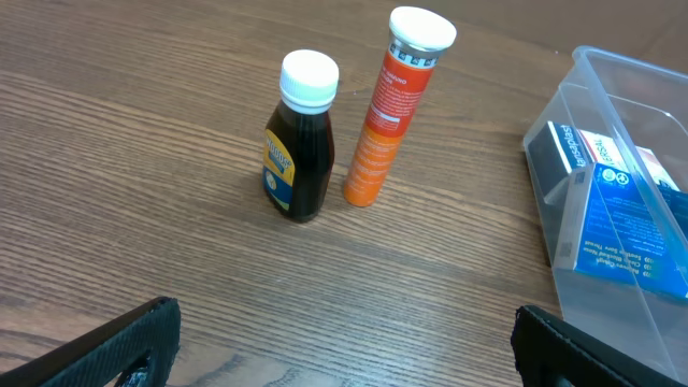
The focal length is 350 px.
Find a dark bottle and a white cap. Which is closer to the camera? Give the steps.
Dark bottle: at (299, 144), depth ≈ 19.9 cm
White cap: at (309, 79), depth ≈ 17.2 cm
Depths: 17.2 < 19.9
Answer: white cap
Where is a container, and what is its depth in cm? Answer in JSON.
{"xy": [641, 315], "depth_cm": 19.6}
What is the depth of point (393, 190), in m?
0.290
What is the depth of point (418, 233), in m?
0.267
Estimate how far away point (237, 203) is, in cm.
25.1
